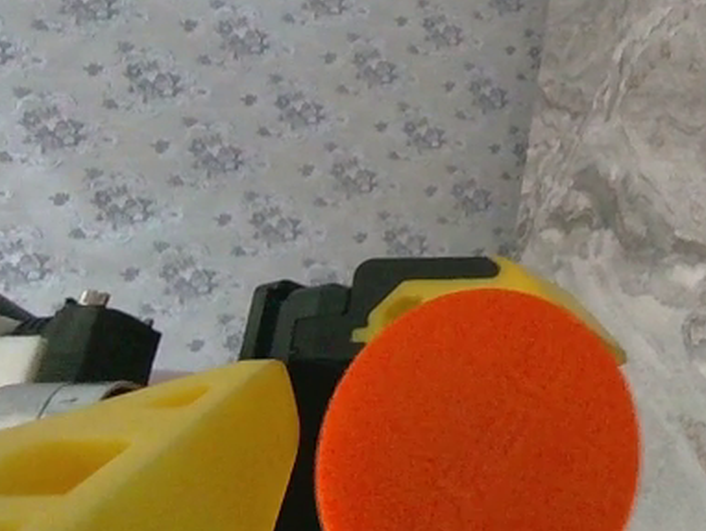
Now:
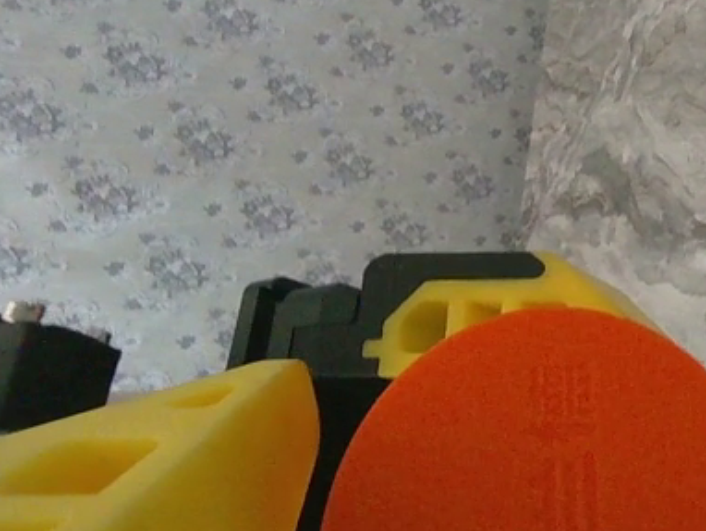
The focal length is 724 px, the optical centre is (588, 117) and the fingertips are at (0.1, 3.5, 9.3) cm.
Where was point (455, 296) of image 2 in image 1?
[427, 293]
